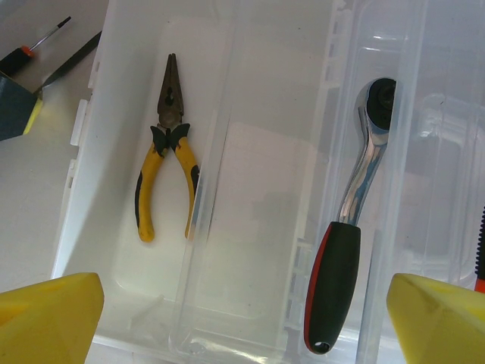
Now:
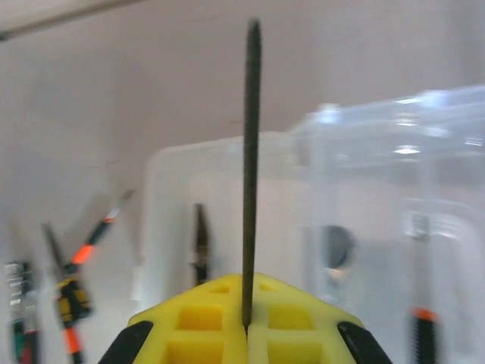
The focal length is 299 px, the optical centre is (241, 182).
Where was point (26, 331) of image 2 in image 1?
out of view
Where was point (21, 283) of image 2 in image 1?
out of view
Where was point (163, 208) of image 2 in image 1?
[127, 36]
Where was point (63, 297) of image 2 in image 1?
out of view
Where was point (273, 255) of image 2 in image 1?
[260, 134]
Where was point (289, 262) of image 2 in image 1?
[277, 145]
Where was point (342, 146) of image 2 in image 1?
[369, 24]
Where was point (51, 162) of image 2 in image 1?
out of view
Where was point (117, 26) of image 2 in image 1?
out of view
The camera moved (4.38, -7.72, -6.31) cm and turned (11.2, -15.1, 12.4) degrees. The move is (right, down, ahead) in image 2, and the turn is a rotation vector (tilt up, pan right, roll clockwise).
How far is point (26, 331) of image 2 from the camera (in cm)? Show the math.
Same point in image 1: out of view, so can't triangulate
Depth: about 41.5 cm
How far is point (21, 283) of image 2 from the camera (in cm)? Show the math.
Same point in image 1: out of view, so can't triangulate
Depth: about 44.3 cm
